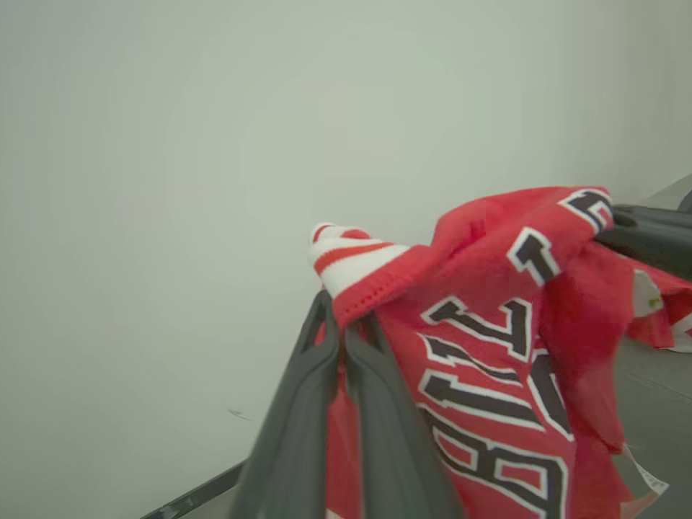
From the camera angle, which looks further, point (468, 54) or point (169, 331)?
point (468, 54)

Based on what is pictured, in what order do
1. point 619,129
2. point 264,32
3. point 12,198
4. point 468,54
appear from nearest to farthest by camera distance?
1. point 12,198
2. point 264,32
3. point 468,54
4. point 619,129

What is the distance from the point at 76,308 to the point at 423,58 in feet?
2.666

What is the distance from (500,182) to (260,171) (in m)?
0.655

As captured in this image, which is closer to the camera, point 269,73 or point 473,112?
point 269,73

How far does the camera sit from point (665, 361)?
0.404m

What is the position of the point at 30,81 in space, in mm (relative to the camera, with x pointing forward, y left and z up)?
(476, 440, 250)

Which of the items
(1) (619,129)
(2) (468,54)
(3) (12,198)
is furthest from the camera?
(1) (619,129)

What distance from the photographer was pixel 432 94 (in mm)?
781

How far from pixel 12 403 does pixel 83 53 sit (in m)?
0.558

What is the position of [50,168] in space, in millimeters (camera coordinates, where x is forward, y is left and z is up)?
(508, 436, 135)

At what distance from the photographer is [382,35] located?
69.8 centimetres

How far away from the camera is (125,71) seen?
52.6 centimetres

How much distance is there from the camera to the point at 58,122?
50.2 centimetres

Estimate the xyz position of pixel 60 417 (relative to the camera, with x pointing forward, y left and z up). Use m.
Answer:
(0.571, 0.491, -0.272)

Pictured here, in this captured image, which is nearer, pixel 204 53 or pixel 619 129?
pixel 204 53

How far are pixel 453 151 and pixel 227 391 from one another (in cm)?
74.9

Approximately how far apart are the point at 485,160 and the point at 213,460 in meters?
0.965

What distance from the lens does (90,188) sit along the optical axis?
0.536 metres

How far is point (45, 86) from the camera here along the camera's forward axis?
486 mm

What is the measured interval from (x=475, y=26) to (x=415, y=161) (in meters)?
0.332

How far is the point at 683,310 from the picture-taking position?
1.221 feet

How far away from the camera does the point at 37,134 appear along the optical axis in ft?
1.617
